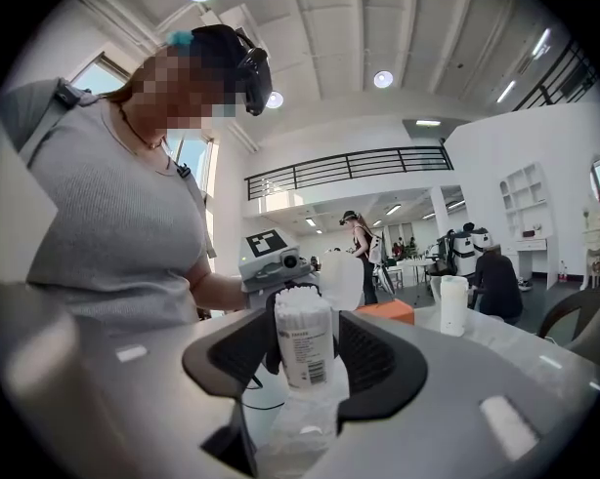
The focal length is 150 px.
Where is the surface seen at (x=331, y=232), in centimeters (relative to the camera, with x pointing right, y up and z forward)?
(155.4, 33.6, 708.2)

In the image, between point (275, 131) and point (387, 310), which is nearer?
point (387, 310)

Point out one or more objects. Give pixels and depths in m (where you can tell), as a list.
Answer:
- white bottle (453, 304)
- lid (343, 278)
- orange box (387, 310): 0.488 m
- container (305, 340)

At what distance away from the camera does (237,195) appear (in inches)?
155.64

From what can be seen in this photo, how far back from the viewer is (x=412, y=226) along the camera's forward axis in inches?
243.55

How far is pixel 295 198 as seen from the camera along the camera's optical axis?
3812 millimetres

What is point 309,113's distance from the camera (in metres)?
3.976

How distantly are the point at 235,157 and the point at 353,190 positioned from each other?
11.531ft

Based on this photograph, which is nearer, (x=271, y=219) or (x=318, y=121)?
(x=318, y=121)

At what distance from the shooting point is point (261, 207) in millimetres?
4035

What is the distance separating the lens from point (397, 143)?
337.1cm

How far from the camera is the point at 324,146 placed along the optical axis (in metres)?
3.845

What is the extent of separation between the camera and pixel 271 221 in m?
5.783

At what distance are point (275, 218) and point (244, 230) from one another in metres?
1.477

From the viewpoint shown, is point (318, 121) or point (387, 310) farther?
point (318, 121)

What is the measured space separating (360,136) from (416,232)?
5.437 metres

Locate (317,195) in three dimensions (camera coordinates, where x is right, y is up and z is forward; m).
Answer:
(0.439, 1.134, 3.678)

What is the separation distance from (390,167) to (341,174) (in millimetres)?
1385
